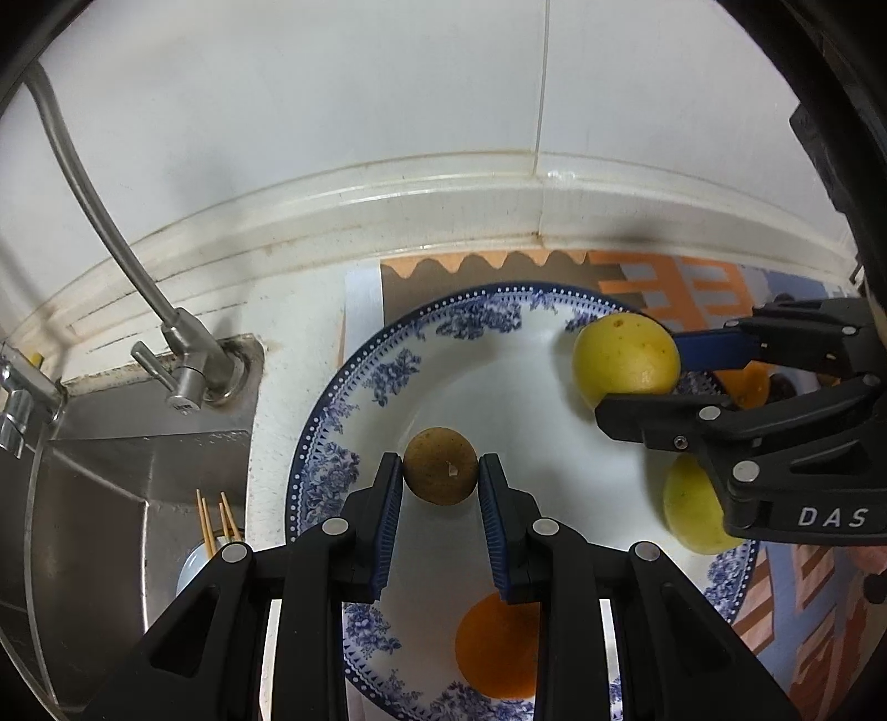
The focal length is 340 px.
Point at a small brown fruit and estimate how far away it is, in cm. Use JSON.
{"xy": [441, 473], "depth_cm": 10.7}
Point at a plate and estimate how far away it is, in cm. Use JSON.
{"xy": [355, 399], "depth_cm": 14.6}
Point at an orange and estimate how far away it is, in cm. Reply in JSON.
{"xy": [496, 646], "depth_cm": 7.5}
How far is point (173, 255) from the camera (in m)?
0.184
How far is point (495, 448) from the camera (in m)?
0.139
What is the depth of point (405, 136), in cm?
16.5
